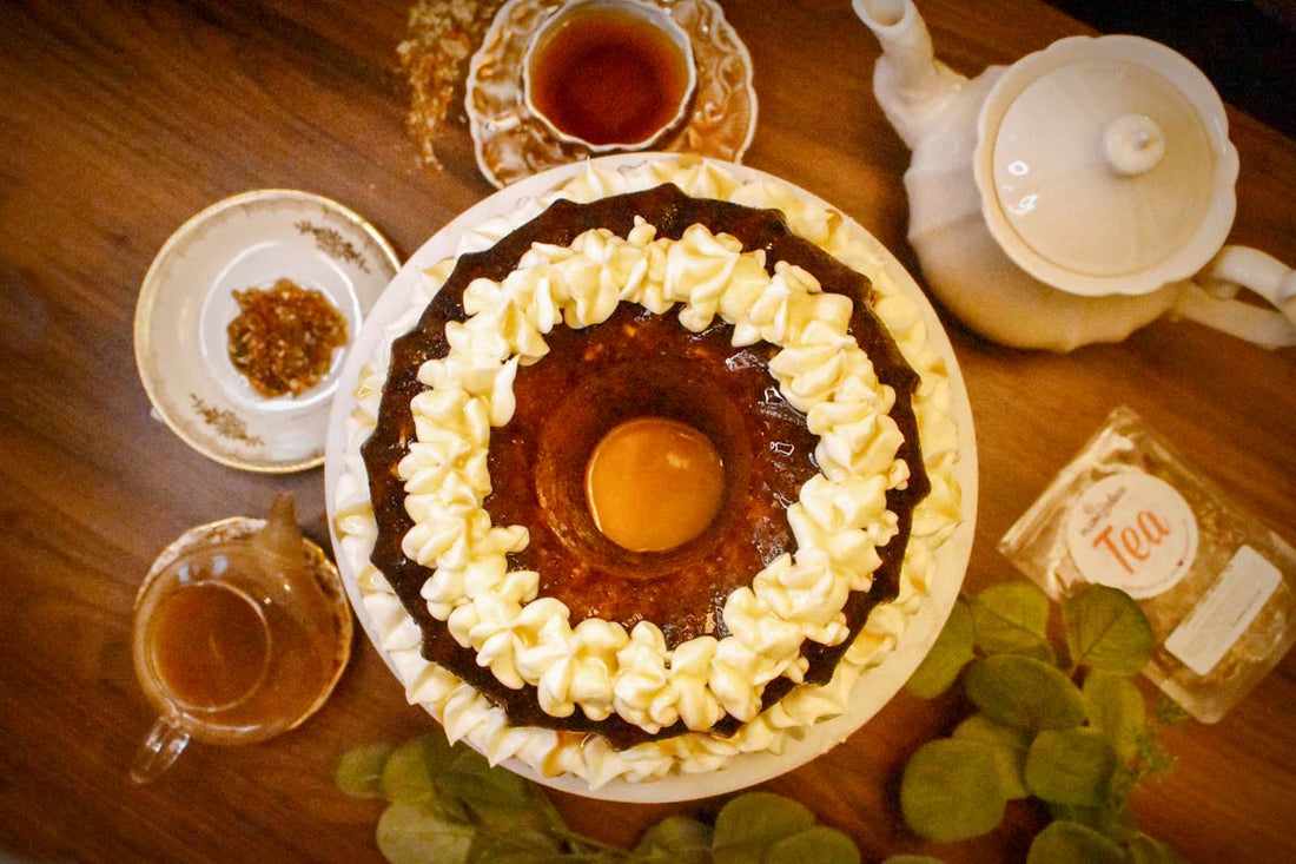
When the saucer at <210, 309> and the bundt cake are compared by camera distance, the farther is the saucer.
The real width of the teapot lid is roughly 12.2 centimeters.
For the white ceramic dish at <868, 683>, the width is 30.0 centimeters.
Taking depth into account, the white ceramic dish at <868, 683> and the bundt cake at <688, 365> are 17.0 centimeters apart.
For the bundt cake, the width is 27.3 centimeters.
